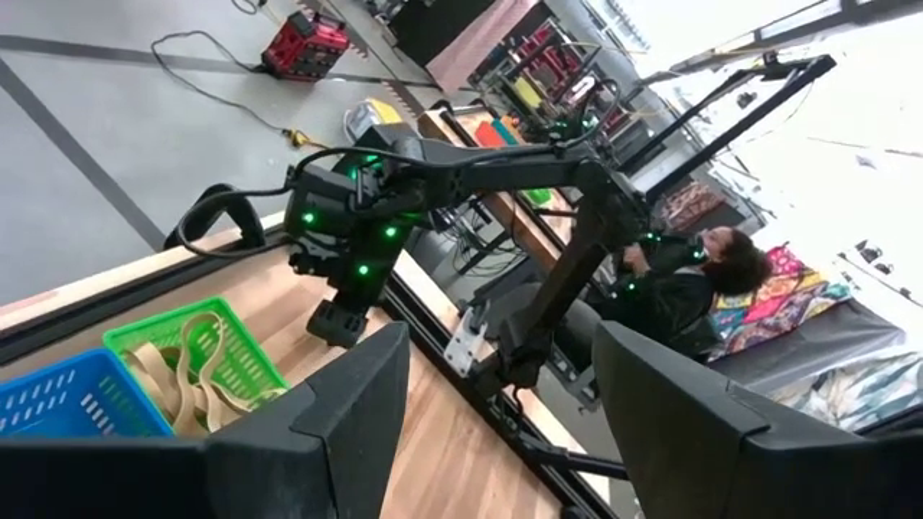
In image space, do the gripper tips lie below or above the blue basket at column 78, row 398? Above
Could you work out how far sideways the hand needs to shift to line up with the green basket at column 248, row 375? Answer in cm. 21.8 cm to the left
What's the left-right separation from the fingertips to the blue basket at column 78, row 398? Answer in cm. 30.0 cm to the left
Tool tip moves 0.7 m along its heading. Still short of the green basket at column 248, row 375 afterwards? No
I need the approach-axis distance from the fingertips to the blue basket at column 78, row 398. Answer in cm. Approximately 19.3 cm
